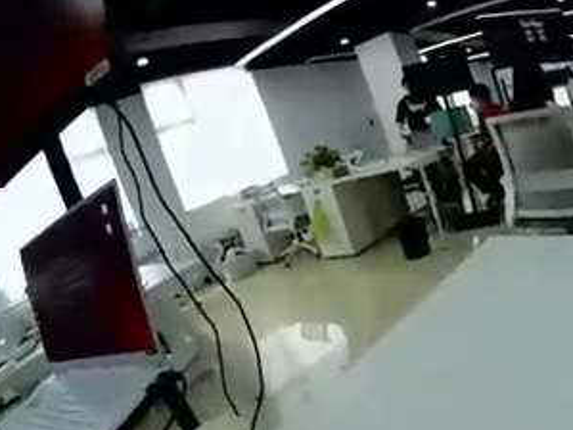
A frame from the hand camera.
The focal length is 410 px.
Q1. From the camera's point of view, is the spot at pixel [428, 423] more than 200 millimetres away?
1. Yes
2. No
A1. 1

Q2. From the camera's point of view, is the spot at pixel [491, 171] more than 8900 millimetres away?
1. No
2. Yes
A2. 1

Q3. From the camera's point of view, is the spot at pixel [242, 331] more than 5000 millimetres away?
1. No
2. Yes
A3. 1

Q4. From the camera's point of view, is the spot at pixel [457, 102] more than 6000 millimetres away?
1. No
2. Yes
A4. 1

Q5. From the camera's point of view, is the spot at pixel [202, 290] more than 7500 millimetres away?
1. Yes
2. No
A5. 2

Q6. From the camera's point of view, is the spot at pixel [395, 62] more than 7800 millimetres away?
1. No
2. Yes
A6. 1

